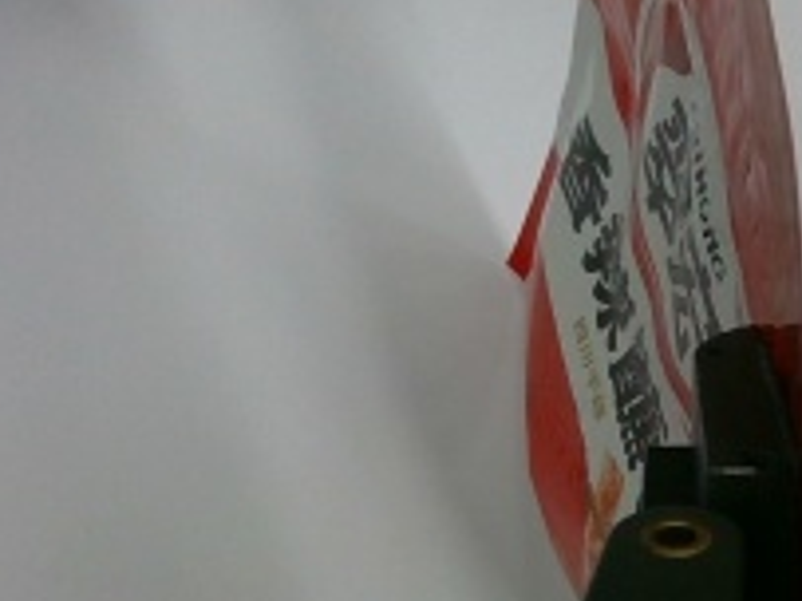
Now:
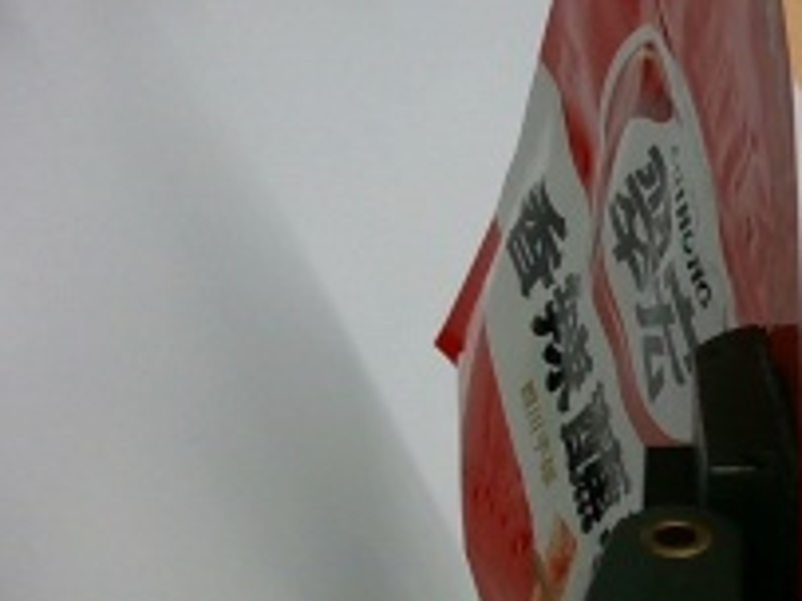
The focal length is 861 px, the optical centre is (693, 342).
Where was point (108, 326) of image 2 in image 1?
[238, 423]
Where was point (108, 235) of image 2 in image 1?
[245, 304]
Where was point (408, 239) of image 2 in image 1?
hidden
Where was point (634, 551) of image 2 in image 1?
on the gripper
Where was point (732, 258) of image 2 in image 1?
moved
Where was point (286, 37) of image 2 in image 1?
[465, 47]
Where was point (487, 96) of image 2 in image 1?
hidden
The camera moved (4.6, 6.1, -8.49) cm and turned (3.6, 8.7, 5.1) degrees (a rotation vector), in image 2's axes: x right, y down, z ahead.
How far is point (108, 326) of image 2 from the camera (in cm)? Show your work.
In image 1: (238, 423)
Lens distortion: small
Without the rotation = (238, 423) rotated by (-3.6, -8.7, -5.1) degrees = (62, 540)
Shift in y = 540 - 326 = 214 px
Pixels from centre = 540 - 342 = 198 px
Depth = (focal length * move down - pixels from centre * move ahead) / shift = (861 * 6.1 - 198 * (-8.49)) / 214 = (5252.1 - (-1681.02)) / 214 = 6933.12 / 214 = 32.4 cm
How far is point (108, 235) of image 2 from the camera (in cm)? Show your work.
In image 1: (245, 304)
Lens distortion: small
Without the rotation = (245, 304) rotated by (-3.6, -8.7, -5.1) degrees = (64, 407)
Shift in y = 407 - 235 = 172 px
Pixels from centre = 407 - 342 = 65 px
Depth = (focal length * move down - pixels from centre * move ahead) / shift = (861 * 6.1 - 65 * (-8.49)) / 172 = (5252.1 - (-551.85)) / 172 = 5803.95 / 172 = 33.7 cm
